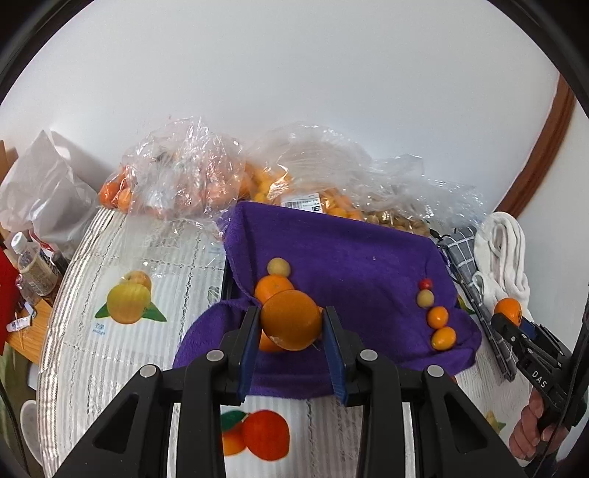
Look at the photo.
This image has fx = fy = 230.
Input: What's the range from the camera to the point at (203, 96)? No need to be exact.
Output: 26 centimeters.
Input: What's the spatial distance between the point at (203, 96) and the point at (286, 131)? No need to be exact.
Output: 15 centimeters.
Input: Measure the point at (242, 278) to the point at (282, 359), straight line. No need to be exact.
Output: 9 centimeters.
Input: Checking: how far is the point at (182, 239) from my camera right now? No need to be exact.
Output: 26 centimeters.
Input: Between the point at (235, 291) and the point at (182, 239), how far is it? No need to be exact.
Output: 11 centimeters.
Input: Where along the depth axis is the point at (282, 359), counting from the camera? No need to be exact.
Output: 20 centimeters.
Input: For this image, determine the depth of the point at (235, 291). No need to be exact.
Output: 21 centimeters.
